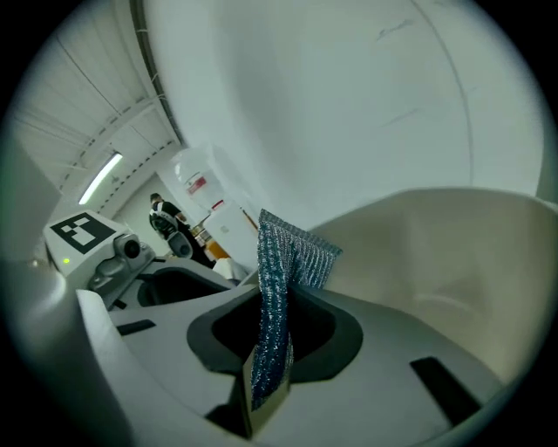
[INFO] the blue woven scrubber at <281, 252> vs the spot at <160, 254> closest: The blue woven scrubber at <281, 252>
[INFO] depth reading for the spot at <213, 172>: 905 millimetres
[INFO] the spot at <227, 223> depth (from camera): 951 millimetres
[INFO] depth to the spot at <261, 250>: 100 millimetres
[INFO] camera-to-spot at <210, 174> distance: 886 millimetres
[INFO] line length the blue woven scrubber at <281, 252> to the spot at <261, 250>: 16 millimetres
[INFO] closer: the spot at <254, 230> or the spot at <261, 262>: The spot at <261, 262>
